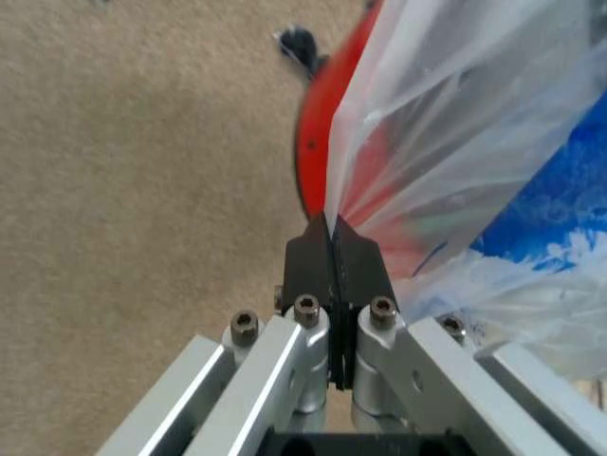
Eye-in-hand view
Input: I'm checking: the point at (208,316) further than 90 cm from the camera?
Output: No.
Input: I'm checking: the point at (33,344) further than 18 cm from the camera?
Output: Yes.
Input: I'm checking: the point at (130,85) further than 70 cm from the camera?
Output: No.
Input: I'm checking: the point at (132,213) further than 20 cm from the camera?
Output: Yes.
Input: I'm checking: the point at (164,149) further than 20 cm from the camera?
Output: Yes.
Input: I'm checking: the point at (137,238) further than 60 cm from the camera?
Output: No.
